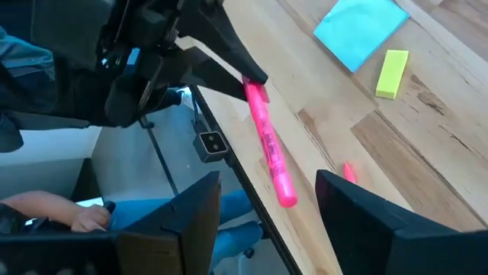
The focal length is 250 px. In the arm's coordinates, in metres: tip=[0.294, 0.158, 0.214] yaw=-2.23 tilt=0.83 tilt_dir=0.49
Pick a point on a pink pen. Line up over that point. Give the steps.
Pink pen: at (256, 95)
Where the gripper would land: (402, 149)
Gap right in the picture ≈ -0.043 m
Gap up in the picture ≈ 0.044 m
Picture right, in the arm's axes = (cos(yaw), sin(yaw)) = (cos(-2.23), sin(-2.23)) = (-0.612, -0.790)
Picture up, in the arm's axes = (-sin(yaw), cos(yaw)) = (0.790, -0.612)
Move = gap right × picture right + gap up × picture up = -0.043 × (-0.612, -0.790) + 0.044 × (0.790, -0.612) = (0.061, 0.007) m
Goal = tip + move = (0.294, 0.158) + (0.061, 0.007) = (0.355, 0.165) m
Distance to move = √(0.061² + 0.007²) = 0.061 m
Already lined up (within 0.02 m)? 0.061 ≥ 0.02, so no
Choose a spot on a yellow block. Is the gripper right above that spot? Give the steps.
Yellow block: at (397, 56)
Where the gripper would land: (402, 149)
Gap right in the picture ≈ -0.007 m
Gap up in the picture ≈ 0.097 m
Picture right, in the arm's axes = (cos(yaw), sin(yaw)) = (cos(-2.23), sin(-2.23)) = (-0.612, -0.790)
Picture up, in the arm's axes = (-sin(yaw), cos(yaw)) = (0.790, -0.612)
Move = gap right × picture right + gap up × picture up = -0.007 × (-0.612, -0.790) + 0.097 × (0.790, -0.612) = (0.081, -0.054) m
Goal = tip + move = (0.294, 0.158) + (0.081, -0.054) = (0.375, 0.104) m
Distance to move = √(0.081² + (-0.054)²) = 0.097 m
Lined up (within 0.02 m)? 0.097 ≥ 0.02, so no
